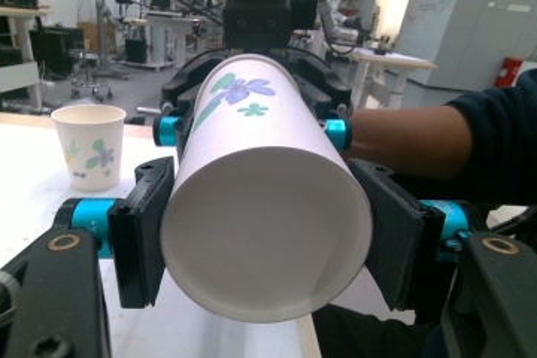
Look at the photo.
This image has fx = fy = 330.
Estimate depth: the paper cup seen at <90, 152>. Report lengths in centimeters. 32.8 cm.
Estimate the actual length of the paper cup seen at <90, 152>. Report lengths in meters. 0.097 m.
